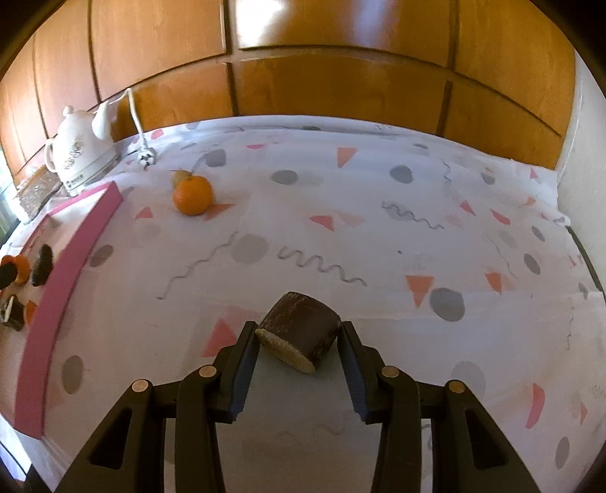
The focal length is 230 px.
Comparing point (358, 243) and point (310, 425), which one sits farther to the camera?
point (358, 243)

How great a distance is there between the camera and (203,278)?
0.510 feet

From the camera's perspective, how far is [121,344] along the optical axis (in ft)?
0.38

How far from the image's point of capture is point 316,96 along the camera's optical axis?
325 millimetres

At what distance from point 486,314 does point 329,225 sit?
0.15 meters

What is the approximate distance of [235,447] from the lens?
3.35 inches

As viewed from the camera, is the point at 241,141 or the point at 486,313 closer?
the point at 486,313

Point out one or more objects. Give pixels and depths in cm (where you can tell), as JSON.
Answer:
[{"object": "patterned tablecloth", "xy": [379, 228], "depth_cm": 19.1}, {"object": "tray", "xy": [64, 273]}]

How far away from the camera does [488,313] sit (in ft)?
0.43

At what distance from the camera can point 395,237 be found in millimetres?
184

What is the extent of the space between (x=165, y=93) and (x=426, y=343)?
1.841 ft

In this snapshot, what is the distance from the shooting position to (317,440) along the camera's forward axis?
0.294ft

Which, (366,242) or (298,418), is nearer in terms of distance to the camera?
(298,418)

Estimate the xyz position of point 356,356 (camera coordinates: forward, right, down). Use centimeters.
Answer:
(8.5, 2.3, 3.6)

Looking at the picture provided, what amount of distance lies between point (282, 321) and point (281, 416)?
0.163 ft

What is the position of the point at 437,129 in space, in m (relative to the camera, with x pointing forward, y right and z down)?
(0.321, 0.258, -0.250)

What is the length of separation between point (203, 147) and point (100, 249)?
0.23m

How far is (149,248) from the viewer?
17.5cm
